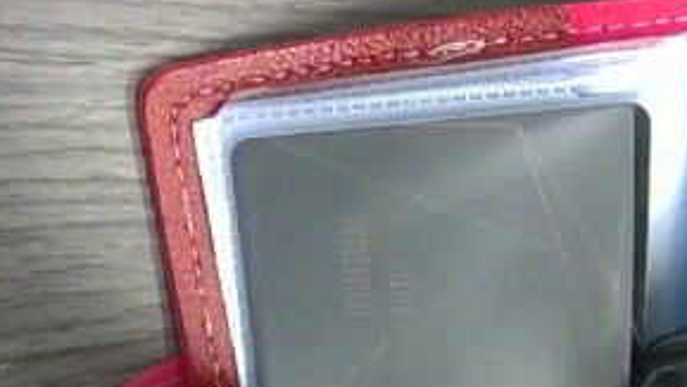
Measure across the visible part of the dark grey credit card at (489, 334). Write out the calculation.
True size ≈ 5.7 cm
Edges: (248, 334), (631, 334)
Apparent size = 631 - 248 = 383 px
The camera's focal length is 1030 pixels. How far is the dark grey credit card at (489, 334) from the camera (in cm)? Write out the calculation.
Distance = focal length · true size / apparent size = 1030 · 5.7 / 383 = 15.3 cm
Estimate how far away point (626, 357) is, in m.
0.153
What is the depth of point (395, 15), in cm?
14.6
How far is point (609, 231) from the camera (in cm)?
14.6
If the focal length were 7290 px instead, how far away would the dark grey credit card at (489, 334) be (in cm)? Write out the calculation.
Distance = focal length · true size / apparent size = 7290 · 5.7 / 383 = 108.5 cm
